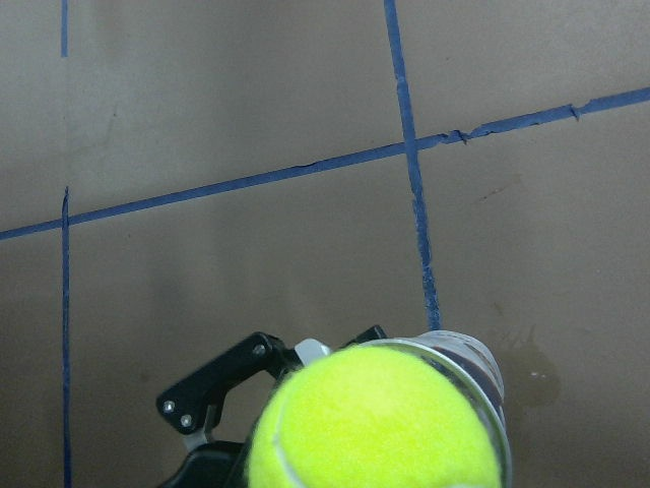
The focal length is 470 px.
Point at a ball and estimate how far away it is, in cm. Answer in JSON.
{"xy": [369, 417], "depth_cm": 11.8}
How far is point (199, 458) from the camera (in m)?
0.204
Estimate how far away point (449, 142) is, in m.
0.390
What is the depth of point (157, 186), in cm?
49.3
